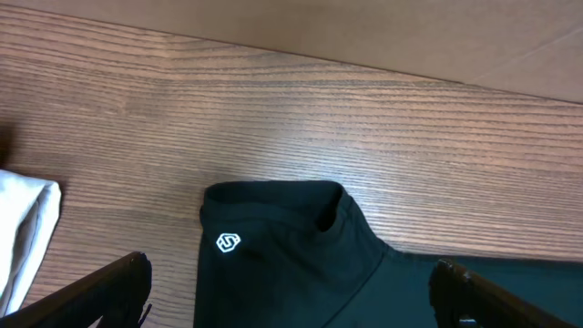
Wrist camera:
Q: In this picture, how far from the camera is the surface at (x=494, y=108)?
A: That's 299 millimetres.
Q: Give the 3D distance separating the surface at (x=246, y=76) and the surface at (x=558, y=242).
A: approx 343 millimetres
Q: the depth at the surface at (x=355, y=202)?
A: I'd say 267 millimetres.
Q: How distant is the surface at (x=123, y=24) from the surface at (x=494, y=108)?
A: Close to 369 millimetres.
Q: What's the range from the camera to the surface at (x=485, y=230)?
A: It's roughly 280 millimetres from the lens.
